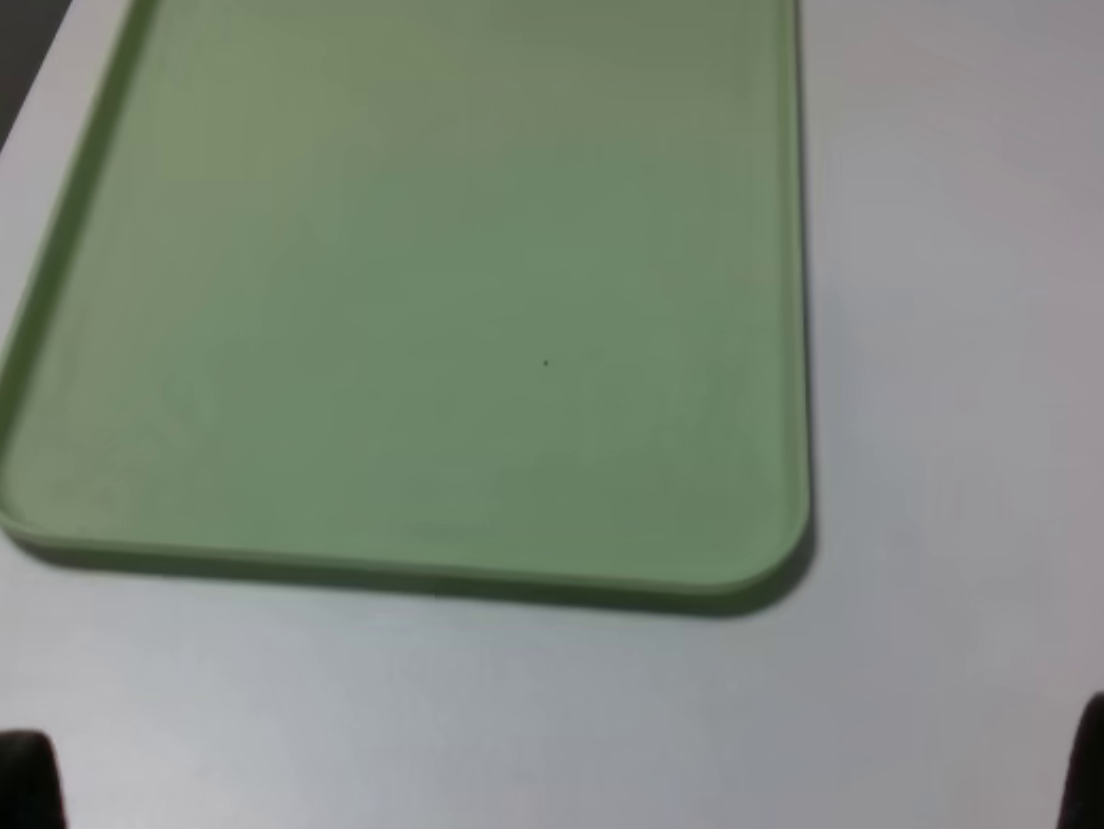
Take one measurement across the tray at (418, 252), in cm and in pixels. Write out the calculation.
Real span: about 26.8 cm
Opposite edges: (28, 289), (804, 289)
Span in the image = 804 - 28 = 776 px
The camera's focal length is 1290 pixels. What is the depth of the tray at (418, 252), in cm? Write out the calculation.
Depth = focal length * real span / span in the image = 1290 * 26.8 / 776 = 44.6 cm
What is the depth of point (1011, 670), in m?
0.38
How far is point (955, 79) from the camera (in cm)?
51.7
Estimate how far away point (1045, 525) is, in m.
0.41
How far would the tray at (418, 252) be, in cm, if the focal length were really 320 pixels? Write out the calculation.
Depth = focal length * real span / span in the image = 320 * 26.8 / 776 = 11.1 cm
